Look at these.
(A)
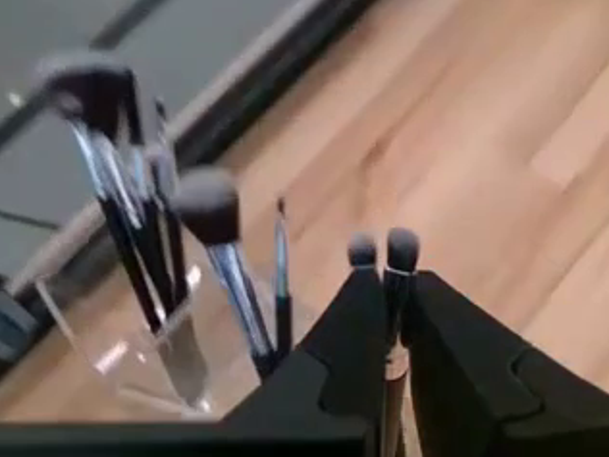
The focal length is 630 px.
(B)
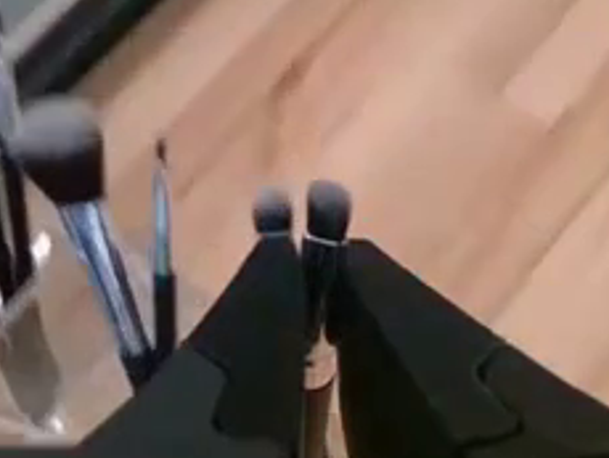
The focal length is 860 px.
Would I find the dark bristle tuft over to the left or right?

left

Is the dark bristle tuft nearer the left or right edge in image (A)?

left

